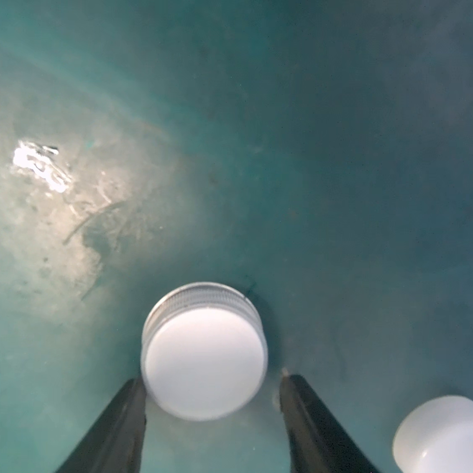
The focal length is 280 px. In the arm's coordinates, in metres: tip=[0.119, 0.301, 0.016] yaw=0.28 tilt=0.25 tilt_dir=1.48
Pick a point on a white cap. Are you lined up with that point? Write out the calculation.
White cap: pixel (204, 346)
Going straight down, the gripper lands at: (210, 395)
Offset right in the picture ≈ -0.003 m
Offset up in the picture ≈ 0.023 m
Picture right, in the arm's axes = (cos(yaw), sin(yaw)) = (cos(0.28), sin(0.28)) = (0.961, 0.276)
Picture up, in the arm's axes = (-sin(yaw), cos(yaw)) = (-0.276, 0.961)
Move = offset right × picture right + offset up × picture up = -0.003 × (0.961, 0.276) + 0.023 × (-0.276, 0.961) = (-0.009, 0.021) m
New position = tip + move = (0.119, 0.301) + (-0.009, 0.021) = (0.110, 0.322) m
Distance to move = √((-0.009)² + 0.021²) = 0.023 m
Lined up (within 0.02 m)? 0.023 ≥ 0.02, so no
